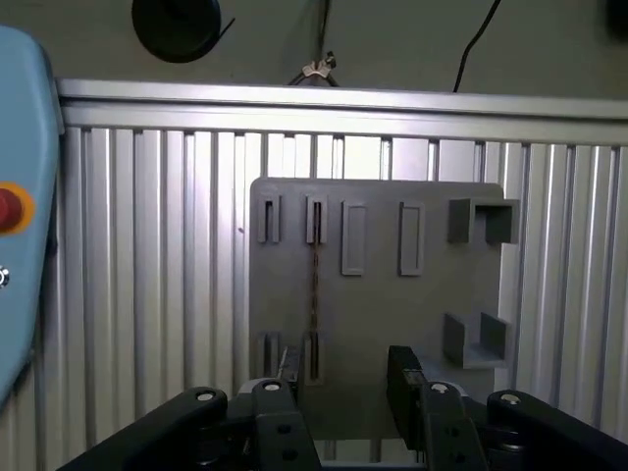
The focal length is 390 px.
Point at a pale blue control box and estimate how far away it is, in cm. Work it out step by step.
Pixel: (20, 195)
Edge pixels: (31, 38), (31, 348)
Apparent size = 348 − 38 = 310 px
Actual size ≈ 22.2 cm
Depth = focal length × actual size ÷ apparent size = 390 × 22.2 ÷ 310 = 27.9 cm
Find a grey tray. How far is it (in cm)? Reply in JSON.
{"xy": [392, 315], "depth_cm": 31.8}
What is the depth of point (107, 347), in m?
0.313
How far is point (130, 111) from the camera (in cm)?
30.2
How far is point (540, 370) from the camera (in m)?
0.335
